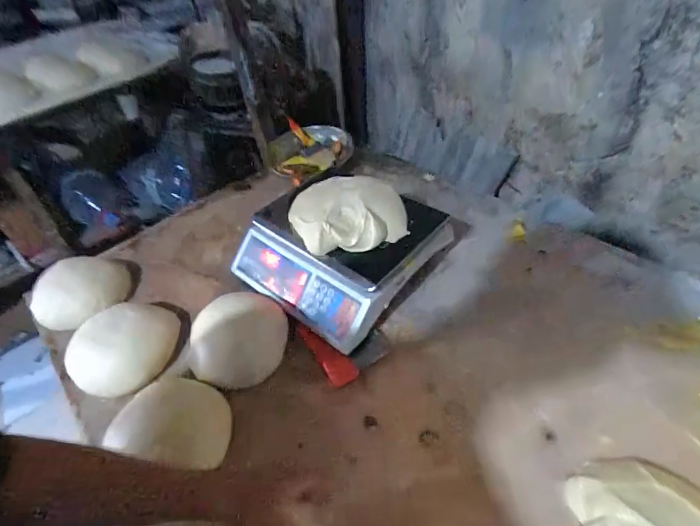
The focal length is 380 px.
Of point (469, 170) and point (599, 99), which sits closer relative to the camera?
point (599, 99)

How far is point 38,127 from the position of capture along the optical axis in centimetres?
163.9

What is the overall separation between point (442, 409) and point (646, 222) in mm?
996

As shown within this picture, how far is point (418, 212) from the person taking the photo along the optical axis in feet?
2.350

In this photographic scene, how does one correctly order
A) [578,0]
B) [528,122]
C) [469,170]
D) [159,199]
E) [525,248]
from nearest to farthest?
1. [525,248]
2. [578,0]
3. [528,122]
4. [469,170]
5. [159,199]

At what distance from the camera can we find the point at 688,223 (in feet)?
3.416

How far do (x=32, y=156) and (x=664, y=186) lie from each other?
2.325 meters

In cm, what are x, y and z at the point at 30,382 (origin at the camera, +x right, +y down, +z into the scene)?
(-144.1, 53.8, 173.6)

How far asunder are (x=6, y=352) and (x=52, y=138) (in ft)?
3.275

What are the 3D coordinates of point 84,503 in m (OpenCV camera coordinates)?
(-0.264, 0.239, 0.382)

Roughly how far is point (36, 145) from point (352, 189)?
1706mm

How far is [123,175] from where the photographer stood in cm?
175.0

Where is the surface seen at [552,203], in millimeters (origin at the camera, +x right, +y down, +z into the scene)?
(717, -210, 1364)

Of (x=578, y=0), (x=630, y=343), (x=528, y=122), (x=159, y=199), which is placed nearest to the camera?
(x=630, y=343)

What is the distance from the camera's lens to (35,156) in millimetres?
1661

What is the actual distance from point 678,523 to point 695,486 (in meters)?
0.102

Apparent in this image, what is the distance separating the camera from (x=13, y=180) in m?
1.692

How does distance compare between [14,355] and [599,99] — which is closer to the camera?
[599,99]

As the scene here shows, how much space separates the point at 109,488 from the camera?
39.2 centimetres

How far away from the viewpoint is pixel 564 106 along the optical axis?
117.5 cm

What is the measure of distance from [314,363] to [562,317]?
0.429 meters

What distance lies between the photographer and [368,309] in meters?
0.630

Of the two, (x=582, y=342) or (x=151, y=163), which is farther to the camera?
(x=151, y=163)
